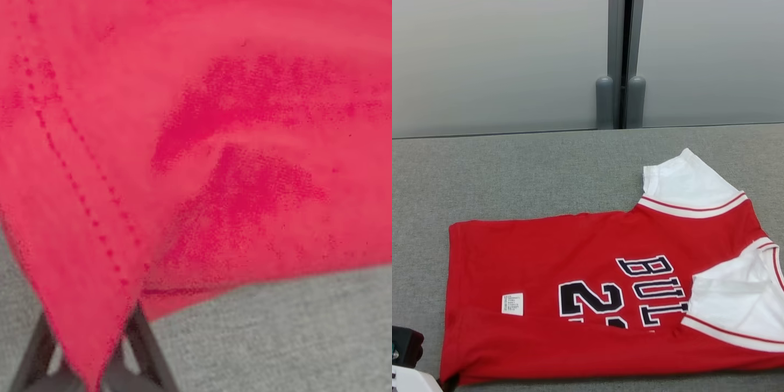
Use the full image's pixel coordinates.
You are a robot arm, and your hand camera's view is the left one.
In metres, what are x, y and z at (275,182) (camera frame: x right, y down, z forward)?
(0.019, -0.003, 0.144)

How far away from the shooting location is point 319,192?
0.485 feet

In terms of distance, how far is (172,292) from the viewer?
0.137 metres

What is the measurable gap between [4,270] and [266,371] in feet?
0.229

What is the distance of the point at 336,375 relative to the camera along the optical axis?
15.2cm

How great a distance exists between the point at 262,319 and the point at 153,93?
62mm

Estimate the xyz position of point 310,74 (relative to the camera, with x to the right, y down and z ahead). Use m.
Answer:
(0.028, -0.030, 0.152)

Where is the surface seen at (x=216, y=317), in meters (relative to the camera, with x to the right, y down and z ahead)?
(0.005, 0.030, 0.144)

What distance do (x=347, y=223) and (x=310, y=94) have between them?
0.034 meters

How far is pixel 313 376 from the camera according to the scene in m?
0.150

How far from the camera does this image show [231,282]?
0.143 metres

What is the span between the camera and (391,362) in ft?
0.517

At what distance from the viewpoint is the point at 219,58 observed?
0.467 feet

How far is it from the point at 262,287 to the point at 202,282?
0.018 meters

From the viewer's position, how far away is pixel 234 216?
0.140 metres

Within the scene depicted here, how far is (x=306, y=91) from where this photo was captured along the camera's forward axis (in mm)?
152
